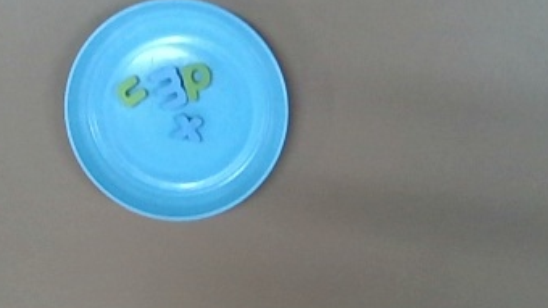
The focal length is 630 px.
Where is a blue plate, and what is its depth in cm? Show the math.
Location: (174, 87)
Endpoints: (65, 109), (287, 109)
Size in pixels = 287 - 65 = 222 px
Actual size ≈ 19.9 cm
Distance = focal length * actual size / size in pixels = 630 * 19.9 / 222 = 56.5 cm
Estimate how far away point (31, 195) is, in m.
0.605
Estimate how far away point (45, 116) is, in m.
0.588
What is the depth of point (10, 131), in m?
0.592
